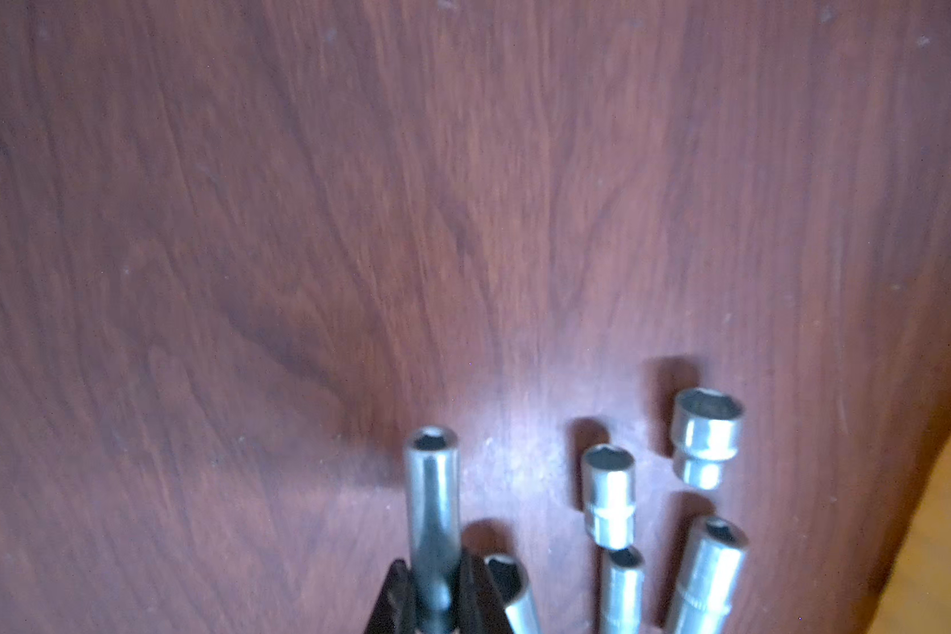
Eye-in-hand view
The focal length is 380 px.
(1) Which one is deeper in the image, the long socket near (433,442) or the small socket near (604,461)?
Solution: The small socket.
